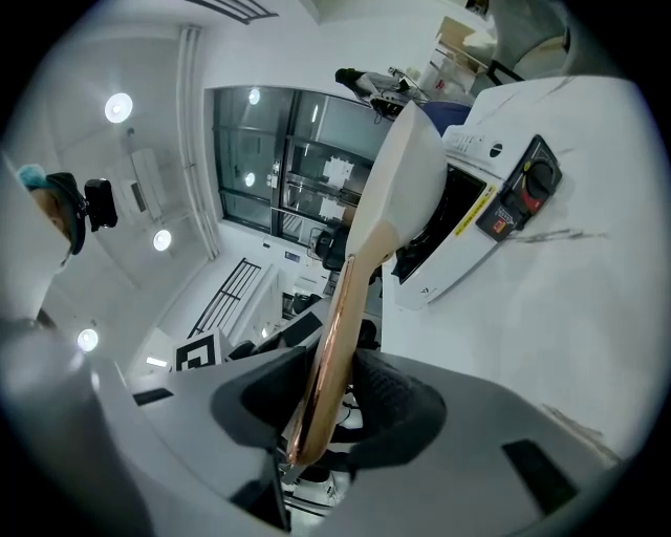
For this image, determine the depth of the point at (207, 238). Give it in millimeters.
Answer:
4012
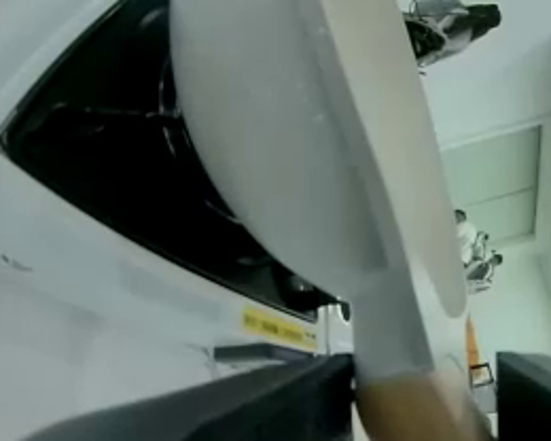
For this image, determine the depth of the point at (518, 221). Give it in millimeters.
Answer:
4434
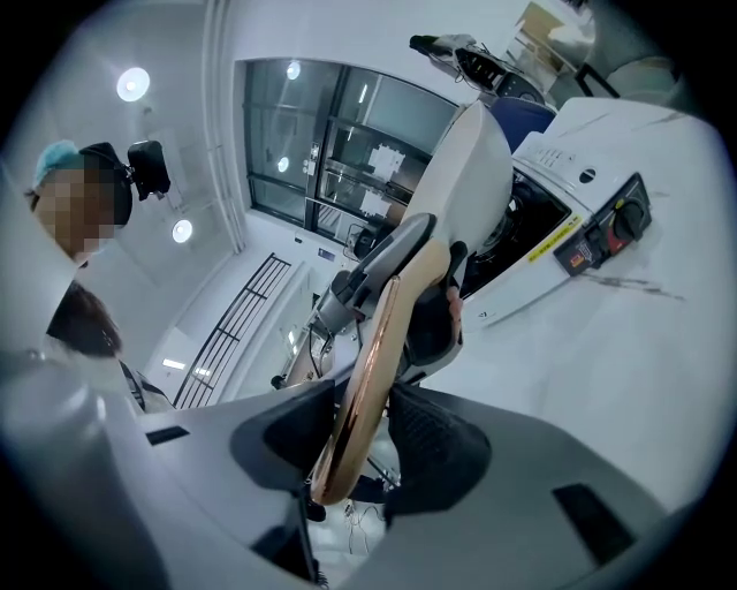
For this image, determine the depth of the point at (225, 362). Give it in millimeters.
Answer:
3331
